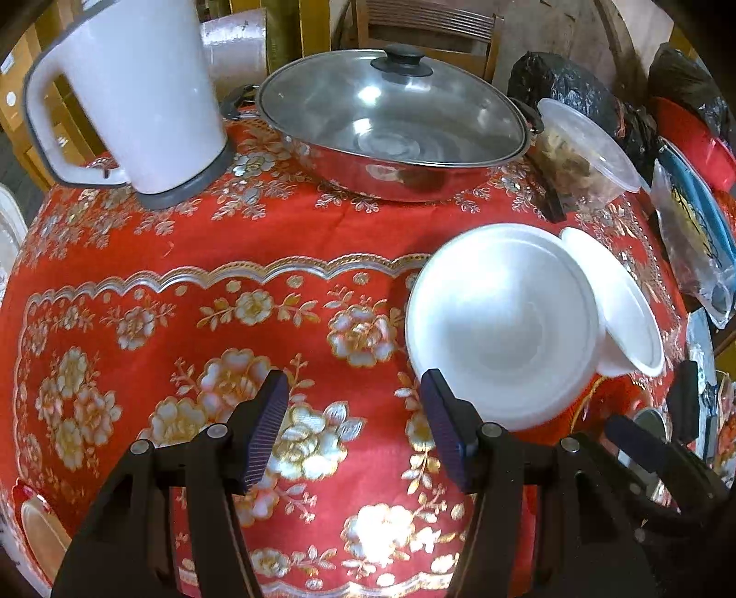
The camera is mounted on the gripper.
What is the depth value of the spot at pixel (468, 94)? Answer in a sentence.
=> The scene depth at the spot at pixel (468, 94) is 25.3 cm.
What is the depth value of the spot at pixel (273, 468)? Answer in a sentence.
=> The scene depth at the spot at pixel (273, 468) is 16.1 cm.
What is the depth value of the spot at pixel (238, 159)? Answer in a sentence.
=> The scene depth at the spot at pixel (238, 159) is 27.8 cm.
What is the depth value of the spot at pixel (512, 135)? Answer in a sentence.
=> The scene depth at the spot at pixel (512, 135) is 21.1 cm.
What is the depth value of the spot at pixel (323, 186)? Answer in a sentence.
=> The scene depth at the spot at pixel (323, 186) is 25.8 cm.
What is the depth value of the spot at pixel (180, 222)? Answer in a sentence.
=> The scene depth at the spot at pixel (180, 222) is 24.0 cm.
